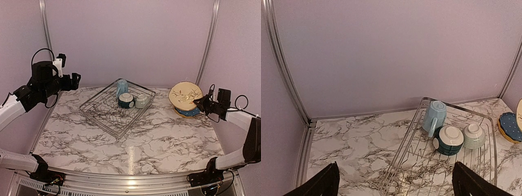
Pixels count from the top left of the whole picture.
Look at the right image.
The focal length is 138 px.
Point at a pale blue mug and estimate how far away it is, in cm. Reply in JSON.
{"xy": [434, 116], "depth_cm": 45.6}
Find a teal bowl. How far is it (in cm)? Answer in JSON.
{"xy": [449, 140], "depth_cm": 41.2}
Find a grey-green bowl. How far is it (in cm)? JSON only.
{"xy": [474, 136], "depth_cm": 42.7}
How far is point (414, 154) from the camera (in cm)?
46.6
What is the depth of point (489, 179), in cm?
36.4
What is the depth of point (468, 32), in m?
0.47
